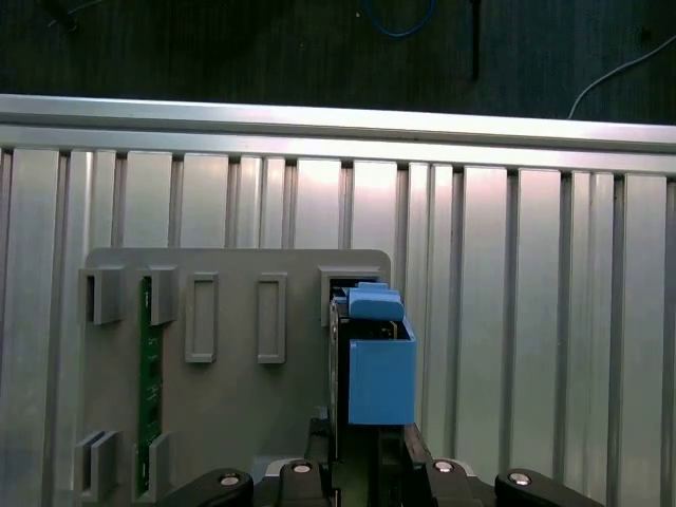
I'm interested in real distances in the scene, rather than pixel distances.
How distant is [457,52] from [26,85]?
1155 mm

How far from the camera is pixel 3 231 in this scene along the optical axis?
0.285 metres

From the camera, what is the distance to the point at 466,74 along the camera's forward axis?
1129 mm

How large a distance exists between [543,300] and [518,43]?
110.4 centimetres

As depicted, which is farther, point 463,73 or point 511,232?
point 463,73

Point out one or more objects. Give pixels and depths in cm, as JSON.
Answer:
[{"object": "dark floor", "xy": [212, 48], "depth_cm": 110.8}]

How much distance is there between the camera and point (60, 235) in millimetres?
288

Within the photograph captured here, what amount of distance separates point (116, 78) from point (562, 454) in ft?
4.132

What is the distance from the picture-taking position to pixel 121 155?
29.1 centimetres

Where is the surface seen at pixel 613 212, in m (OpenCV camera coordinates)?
(0.202, -0.033, 0.304)

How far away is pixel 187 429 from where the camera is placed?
0.910 ft

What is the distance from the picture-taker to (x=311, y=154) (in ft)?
0.962

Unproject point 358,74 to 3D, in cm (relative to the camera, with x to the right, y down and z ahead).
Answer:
(5.5, -49.3, 111.6)

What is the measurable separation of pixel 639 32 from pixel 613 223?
123.0cm

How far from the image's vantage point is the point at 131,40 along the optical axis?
3.626ft

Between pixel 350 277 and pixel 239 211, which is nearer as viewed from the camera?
pixel 350 277

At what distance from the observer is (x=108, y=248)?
0.281 meters

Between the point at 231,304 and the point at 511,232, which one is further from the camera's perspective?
the point at 511,232
